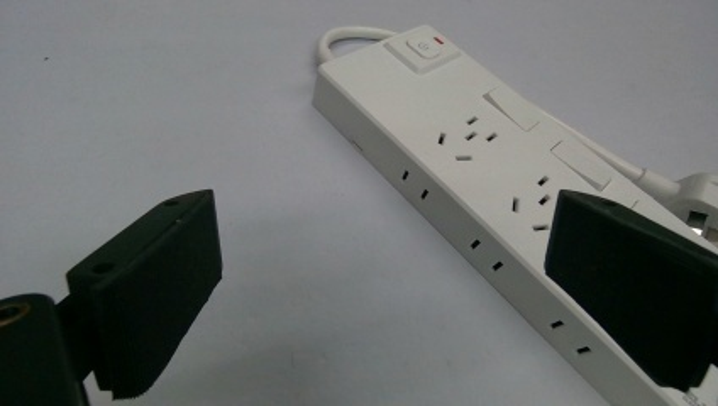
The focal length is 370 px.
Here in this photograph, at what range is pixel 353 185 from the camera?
180 mm

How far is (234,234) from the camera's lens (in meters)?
0.155

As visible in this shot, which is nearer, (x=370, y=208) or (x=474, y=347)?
(x=474, y=347)

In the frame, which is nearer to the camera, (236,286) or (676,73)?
(236,286)

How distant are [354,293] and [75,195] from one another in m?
0.123

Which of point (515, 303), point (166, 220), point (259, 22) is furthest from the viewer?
point (259, 22)

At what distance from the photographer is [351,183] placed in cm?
18.0

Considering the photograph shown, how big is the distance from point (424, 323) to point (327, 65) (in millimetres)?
132

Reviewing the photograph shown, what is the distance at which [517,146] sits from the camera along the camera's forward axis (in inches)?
7.07

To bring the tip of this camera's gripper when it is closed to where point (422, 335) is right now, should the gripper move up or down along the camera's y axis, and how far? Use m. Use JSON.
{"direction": "down", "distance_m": 0.051}

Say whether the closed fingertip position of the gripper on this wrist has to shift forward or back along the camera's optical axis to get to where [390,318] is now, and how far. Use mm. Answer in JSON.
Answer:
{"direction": "forward", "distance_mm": 36}

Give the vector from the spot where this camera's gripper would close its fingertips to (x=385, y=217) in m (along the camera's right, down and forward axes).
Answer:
(0.002, 0.005, 0.062)

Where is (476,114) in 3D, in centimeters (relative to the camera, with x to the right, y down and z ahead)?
(6.0, -4.6, 18.7)

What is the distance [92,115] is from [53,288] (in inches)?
3.40

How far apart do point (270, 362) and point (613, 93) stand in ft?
0.950

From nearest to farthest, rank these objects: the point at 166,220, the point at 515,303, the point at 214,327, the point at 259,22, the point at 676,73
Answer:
the point at 166,220
the point at 214,327
the point at 515,303
the point at 259,22
the point at 676,73

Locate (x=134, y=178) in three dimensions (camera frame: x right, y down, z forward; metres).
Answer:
(-0.099, -0.011, 0.161)

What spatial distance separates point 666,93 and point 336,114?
264mm

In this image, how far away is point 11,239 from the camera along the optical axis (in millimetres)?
138

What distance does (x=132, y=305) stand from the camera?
63 mm

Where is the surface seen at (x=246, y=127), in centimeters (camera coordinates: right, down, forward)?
(-5.8, -3.9, 18.8)

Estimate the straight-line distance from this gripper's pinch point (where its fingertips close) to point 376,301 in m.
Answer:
0.055

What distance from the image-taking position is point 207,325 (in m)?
0.134

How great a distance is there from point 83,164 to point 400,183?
5.61 inches

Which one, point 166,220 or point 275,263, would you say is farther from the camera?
point 275,263

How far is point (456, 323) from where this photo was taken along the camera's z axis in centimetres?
15.2

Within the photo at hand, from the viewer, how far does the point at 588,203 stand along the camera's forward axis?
8.2cm
